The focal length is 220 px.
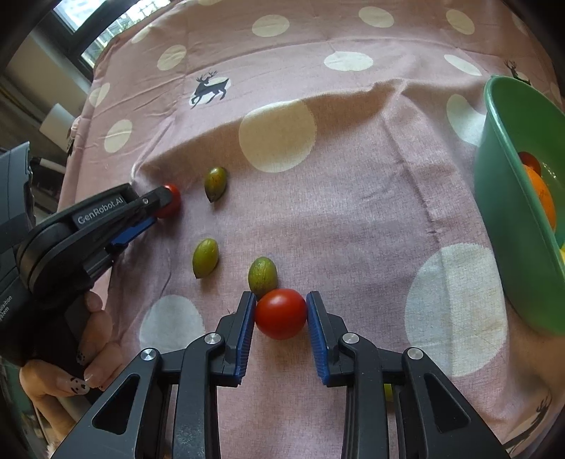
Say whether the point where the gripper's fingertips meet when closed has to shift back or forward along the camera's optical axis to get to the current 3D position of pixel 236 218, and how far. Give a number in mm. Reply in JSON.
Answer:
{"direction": "forward", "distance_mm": 38}

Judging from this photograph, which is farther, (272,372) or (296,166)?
(296,166)

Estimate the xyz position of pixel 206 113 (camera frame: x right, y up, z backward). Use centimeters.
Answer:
(-8.7, 14.9, -21.2)

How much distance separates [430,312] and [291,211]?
0.367 feet

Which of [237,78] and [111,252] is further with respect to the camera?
[237,78]

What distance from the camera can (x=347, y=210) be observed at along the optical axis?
136 mm

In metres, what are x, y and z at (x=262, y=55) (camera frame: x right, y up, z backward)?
(-0.028, 0.288, -0.245)

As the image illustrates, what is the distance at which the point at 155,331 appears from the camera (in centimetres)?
14.8

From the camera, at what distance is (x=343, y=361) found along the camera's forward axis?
0.069m

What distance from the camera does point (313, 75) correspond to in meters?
0.203

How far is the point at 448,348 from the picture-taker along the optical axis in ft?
0.254

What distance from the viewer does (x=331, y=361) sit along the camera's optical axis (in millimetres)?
69

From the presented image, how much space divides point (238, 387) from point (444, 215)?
163 mm

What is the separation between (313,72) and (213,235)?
225 millimetres

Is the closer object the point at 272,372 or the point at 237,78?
the point at 272,372

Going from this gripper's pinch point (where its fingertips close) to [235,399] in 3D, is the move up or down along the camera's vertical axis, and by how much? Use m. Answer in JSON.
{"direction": "down", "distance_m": 0.067}

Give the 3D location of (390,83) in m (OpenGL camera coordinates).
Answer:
(0.093, 0.133, -0.131)

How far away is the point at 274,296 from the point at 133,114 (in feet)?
1.332

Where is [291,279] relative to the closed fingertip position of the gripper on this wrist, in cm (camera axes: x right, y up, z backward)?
(0.6, 1.3, -0.8)

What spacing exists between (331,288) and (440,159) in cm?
10.7

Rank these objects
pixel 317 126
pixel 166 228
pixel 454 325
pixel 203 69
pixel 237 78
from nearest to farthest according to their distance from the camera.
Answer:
pixel 454 325, pixel 317 126, pixel 166 228, pixel 237 78, pixel 203 69

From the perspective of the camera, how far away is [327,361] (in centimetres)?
6.9

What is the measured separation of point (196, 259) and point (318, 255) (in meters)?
0.085

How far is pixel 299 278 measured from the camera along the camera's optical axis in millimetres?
135

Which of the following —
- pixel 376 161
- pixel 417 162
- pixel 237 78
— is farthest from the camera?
pixel 237 78

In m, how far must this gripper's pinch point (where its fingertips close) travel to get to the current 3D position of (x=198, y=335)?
0.071

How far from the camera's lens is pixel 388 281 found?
0.367 ft
